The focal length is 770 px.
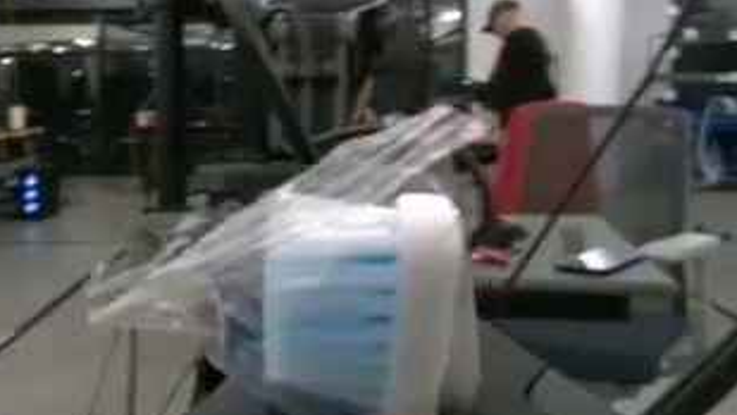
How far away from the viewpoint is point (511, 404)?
0.070 meters

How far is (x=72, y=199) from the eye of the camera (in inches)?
223.33

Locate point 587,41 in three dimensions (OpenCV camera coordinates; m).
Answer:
(1.428, -1.097, 5.200)

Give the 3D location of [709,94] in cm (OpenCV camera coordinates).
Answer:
(237.0, -80.3, 563.3)

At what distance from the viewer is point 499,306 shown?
1123 millimetres

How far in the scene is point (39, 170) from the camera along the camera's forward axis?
5330 millimetres

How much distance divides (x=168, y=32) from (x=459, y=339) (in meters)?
1.149

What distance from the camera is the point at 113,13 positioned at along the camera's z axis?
540.1 centimetres

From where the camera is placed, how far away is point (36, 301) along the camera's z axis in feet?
13.107

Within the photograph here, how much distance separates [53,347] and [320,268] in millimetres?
3653

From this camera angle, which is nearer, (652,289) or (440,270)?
(440,270)

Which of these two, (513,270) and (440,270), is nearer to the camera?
(440,270)

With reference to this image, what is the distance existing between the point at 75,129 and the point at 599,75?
3660 mm

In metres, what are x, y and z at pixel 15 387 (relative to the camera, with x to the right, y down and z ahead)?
(-1.394, 0.712, 2.955)

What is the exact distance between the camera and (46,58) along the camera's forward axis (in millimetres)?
5270

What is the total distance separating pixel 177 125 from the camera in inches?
45.71

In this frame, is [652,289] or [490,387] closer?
[490,387]

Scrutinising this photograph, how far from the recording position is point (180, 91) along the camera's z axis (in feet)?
3.793

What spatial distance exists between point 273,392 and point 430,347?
15 millimetres
